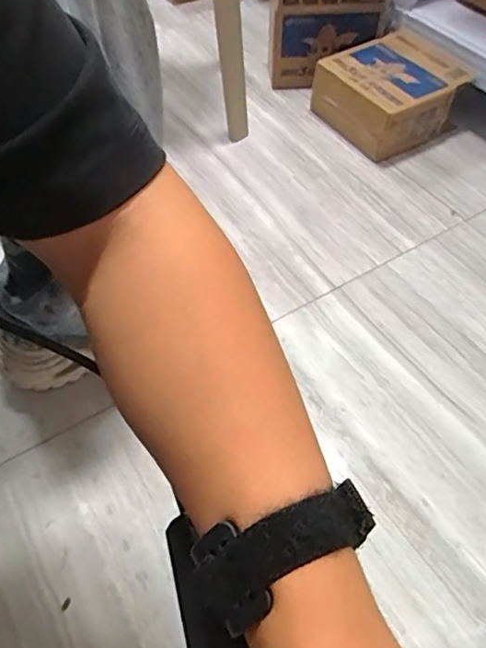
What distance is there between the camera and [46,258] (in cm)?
25.1

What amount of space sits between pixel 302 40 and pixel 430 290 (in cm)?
54.6

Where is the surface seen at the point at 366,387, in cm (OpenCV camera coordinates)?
(15.1, 7.7, 66.6)

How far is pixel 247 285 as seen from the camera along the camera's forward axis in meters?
0.247

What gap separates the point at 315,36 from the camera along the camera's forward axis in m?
0.977

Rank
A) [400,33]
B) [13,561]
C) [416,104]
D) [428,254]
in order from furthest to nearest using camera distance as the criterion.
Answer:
[400,33], [416,104], [428,254], [13,561]

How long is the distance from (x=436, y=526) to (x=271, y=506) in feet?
1.432

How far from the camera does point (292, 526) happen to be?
0.193 m

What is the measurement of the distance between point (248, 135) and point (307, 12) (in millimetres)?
228

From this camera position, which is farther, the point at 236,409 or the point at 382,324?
the point at 382,324

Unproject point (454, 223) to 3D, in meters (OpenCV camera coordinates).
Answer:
(0.326, -0.156, 0.838)

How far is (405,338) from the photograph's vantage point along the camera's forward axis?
707 millimetres

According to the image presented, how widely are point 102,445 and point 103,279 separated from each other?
421 millimetres

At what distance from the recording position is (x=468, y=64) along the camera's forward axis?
0.904m

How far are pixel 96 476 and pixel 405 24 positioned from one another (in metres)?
0.925

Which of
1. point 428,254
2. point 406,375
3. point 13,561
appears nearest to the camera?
point 13,561

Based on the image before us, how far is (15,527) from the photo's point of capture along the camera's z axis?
1.857 feet

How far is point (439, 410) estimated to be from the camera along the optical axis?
64.3 cm

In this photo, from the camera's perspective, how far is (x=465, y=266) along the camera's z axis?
2.565 ft

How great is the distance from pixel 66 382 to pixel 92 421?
6.6 cm

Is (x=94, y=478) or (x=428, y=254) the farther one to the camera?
(x=428, y=254)

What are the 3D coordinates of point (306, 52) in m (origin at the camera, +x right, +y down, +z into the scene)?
(0.118, -0.500, 0.997)

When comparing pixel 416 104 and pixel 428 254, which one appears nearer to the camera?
pixel 428 254
